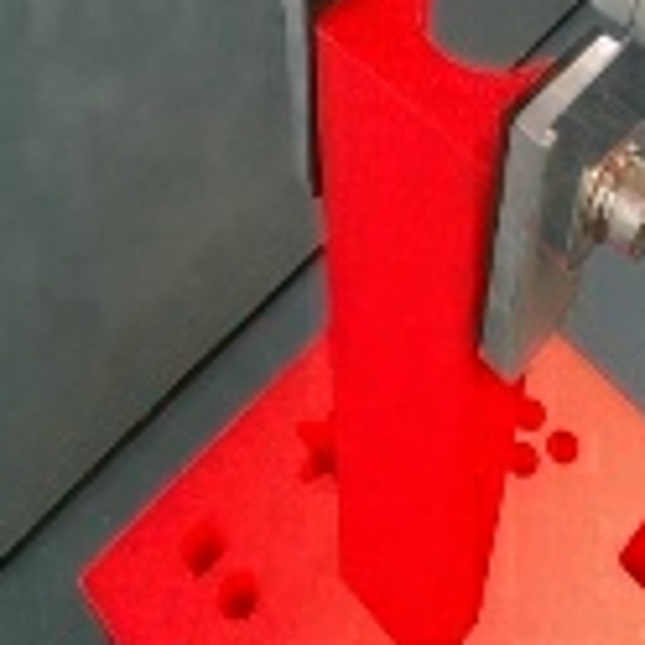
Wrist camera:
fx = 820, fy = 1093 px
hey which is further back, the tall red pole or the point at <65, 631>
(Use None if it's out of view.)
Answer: point at <65, 631>
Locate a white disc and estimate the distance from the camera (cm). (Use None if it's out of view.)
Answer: None
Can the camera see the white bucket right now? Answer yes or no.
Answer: No.
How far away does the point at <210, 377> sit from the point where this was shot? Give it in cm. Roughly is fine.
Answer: 47
